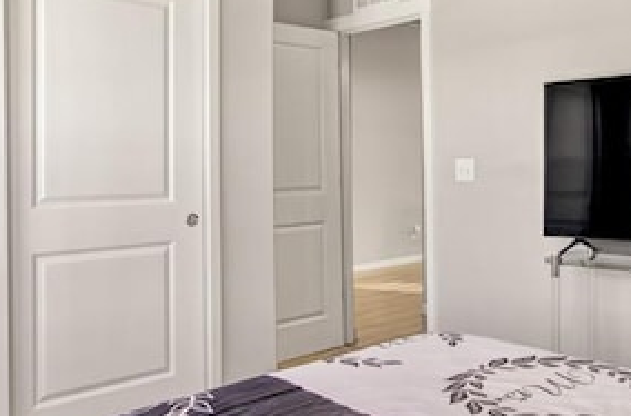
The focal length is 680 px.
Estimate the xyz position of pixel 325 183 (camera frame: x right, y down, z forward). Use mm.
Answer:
(80, -166, 4360)

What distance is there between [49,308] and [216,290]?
726mm

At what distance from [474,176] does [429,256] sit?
0.53 meters

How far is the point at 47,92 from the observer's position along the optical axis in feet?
9.13

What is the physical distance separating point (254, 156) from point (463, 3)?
1.39m

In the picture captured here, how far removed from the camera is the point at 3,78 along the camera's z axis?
263cm

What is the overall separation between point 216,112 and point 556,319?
6.20 feet

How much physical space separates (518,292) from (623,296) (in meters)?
0.53

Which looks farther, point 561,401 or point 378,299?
point 378,299

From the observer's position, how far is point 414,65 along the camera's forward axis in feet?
24.6

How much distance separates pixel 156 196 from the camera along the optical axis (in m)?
3.11

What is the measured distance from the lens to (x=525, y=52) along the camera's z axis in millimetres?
3251

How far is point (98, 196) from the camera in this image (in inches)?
116

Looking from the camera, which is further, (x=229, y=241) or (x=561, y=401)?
(x=229, y=241)

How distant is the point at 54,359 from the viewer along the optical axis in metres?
2.89

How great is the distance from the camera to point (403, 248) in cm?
762

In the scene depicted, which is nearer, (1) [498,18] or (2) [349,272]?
(1) [498,18]

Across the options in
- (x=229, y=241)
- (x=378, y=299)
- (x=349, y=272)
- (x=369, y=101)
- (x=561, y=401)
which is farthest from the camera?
(x=369, y=101)

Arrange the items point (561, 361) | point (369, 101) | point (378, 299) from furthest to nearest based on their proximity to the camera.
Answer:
point (369, 101)
point (378, 299)
point (561, 361)

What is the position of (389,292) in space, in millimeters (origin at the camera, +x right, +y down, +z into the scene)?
(677, 731, 5976)

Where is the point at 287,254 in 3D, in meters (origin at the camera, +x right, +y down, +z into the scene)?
(-0.15, 0.27, 4.19)

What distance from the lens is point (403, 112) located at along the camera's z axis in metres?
7.47

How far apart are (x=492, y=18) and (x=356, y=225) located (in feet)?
12.8
